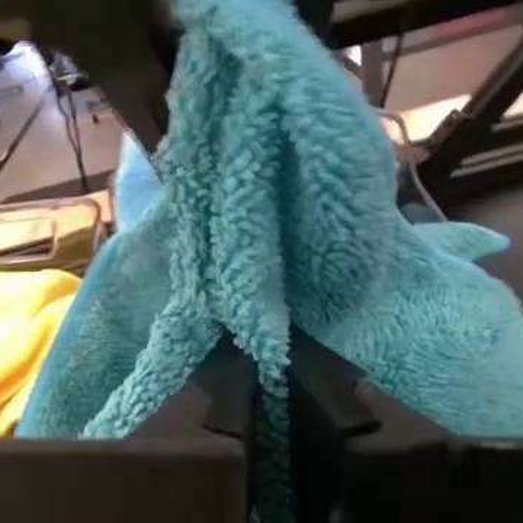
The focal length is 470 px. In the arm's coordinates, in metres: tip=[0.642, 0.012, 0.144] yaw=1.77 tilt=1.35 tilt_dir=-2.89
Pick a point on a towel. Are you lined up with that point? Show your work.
Towel: at (272, 244)
Going straight down, the gripper lands at: (263, 348)
Error right in the image ~ 0.008 m
Error up in the image ~ -0.006 m (measured in the arm's xy plane; from this camera angle, the point appears above the landing spot)
Image right, in the arm's axes = (cos(yaw), sin(yaw)) = (cos(1.77), sin(1.77)) = (-0.198, 0.980)
Image up, in the arm's axes = (-sin(yaw), cos(yaw)) = (-0.980, -0.198)
Move = error right * image right + error up * image up = 0.008 * (-0.198, 0.980) + (-0.006) * (-0.980, -0.198) = (0.004, 0.009) m
New position = tip + move = (0.642, 0.012) + (0.004, 0.009) = (0.646, 0.021) m
Length of the move = sqrt(0.004**2 + 0.009**2) = 0.010 m
Lined up (within 0.02 m)? 0.010 < 0.02, so yes
